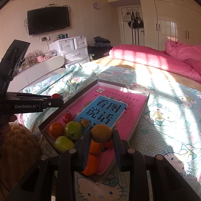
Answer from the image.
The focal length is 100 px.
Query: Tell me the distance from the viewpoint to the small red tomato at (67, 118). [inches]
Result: 9.8 in
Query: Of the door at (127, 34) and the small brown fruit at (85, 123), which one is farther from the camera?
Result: The door
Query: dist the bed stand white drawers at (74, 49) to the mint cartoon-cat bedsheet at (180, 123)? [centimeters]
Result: 156.4 cm
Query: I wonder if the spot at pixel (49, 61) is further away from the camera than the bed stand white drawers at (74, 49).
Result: No
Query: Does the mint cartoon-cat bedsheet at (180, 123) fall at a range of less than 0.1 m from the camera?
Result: No
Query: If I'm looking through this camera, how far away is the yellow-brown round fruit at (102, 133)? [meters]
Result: 0.106 m
